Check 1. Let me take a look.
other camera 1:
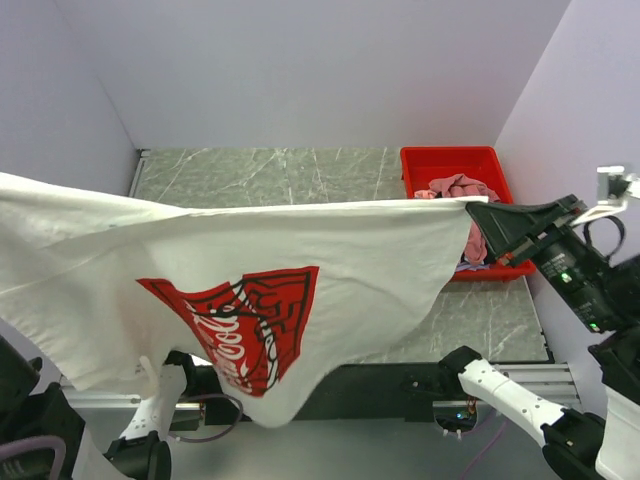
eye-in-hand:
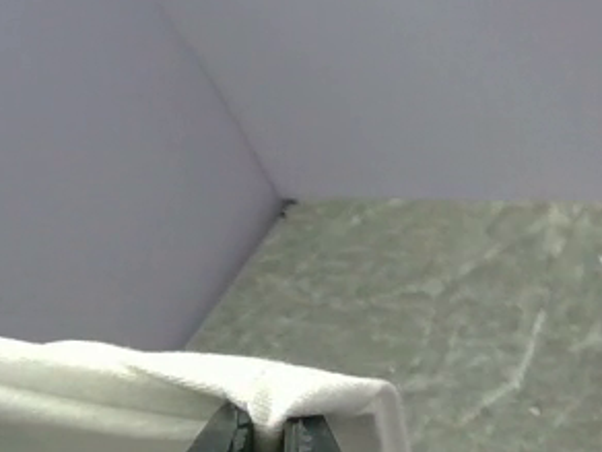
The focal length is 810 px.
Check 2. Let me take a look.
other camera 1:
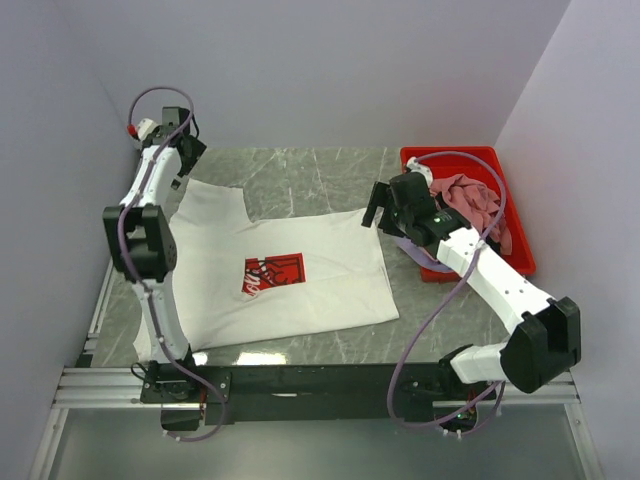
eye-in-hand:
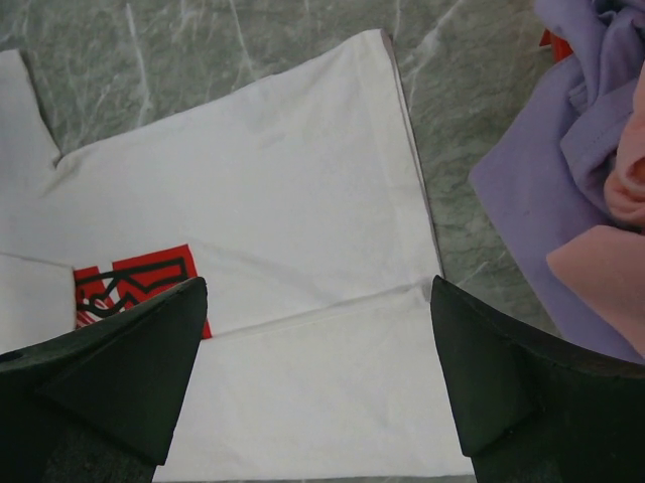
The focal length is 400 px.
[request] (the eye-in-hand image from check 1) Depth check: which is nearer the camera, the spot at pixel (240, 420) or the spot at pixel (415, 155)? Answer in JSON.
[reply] {"estimate": "spot at pixel (240, 420)"}
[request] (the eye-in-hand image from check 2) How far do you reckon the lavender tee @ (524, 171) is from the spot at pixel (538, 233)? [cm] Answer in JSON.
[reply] {"estimate_cm": 3.5}
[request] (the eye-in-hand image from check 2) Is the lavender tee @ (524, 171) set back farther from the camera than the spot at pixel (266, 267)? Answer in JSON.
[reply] {"estimate": false}
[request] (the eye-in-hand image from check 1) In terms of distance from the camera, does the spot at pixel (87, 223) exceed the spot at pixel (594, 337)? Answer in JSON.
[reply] {"estimate": true}
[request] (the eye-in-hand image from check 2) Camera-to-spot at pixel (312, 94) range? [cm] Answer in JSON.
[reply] {"estimate_cm": 32.4}
